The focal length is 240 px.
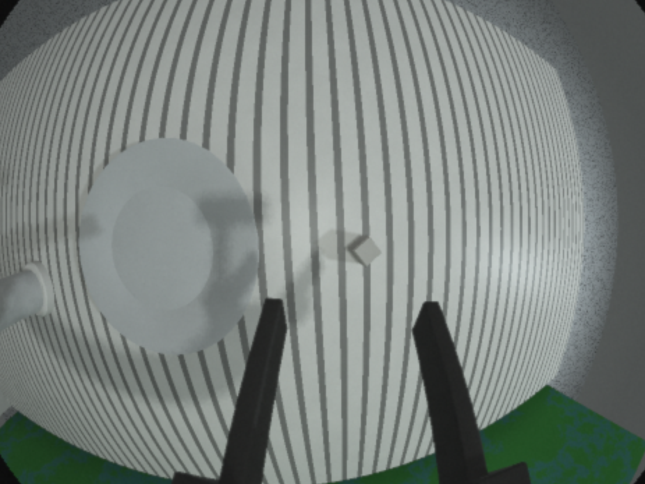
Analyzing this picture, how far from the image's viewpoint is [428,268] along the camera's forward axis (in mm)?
295

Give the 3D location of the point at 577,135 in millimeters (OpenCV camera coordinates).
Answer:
(2466, -1030, 1243)

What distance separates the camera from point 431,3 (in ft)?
0.88

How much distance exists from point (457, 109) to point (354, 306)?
0.32 m

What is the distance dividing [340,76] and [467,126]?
0.661 feet

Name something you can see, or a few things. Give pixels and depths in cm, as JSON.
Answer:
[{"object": "plate", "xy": [169, 246], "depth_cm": 23.7}, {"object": "block", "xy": [364, 250], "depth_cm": 25.3}]

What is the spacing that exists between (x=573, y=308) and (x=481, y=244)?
51.0cm

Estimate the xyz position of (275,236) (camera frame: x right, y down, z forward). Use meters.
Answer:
(-0.051, -0.006, 0.260)

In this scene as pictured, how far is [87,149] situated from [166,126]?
140mm

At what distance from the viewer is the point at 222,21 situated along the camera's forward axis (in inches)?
8.71

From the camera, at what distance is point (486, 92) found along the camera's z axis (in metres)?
0.30

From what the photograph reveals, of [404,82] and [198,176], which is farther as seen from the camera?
[404,82]

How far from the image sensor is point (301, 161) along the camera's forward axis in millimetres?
258

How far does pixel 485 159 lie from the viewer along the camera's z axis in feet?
0.99

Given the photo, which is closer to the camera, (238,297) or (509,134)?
(238,297)

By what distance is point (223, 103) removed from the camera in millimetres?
237

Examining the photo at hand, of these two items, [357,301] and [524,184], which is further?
[524,184]

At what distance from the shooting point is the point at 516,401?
382mm
